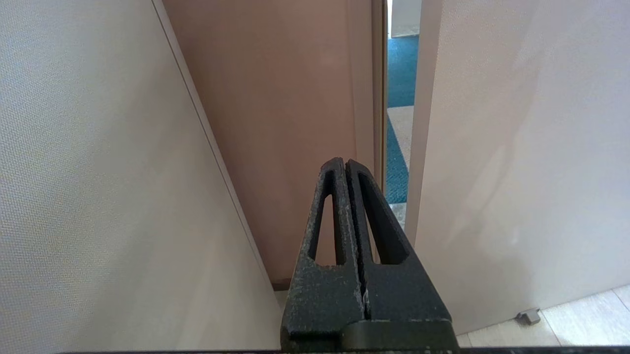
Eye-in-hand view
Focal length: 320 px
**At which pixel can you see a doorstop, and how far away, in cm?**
column 528, row 315, 81.1 cm

